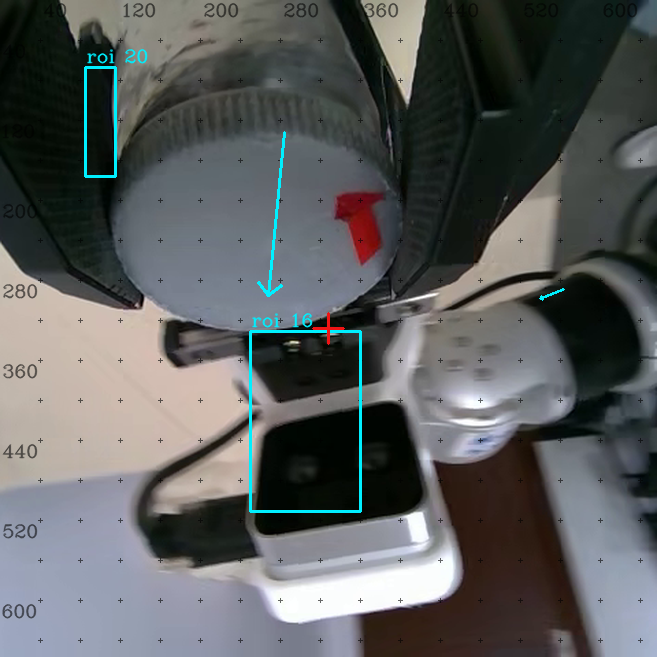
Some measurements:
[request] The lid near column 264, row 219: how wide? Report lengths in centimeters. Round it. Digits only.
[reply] 4
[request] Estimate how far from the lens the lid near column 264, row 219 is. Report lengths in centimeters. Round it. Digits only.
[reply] 8
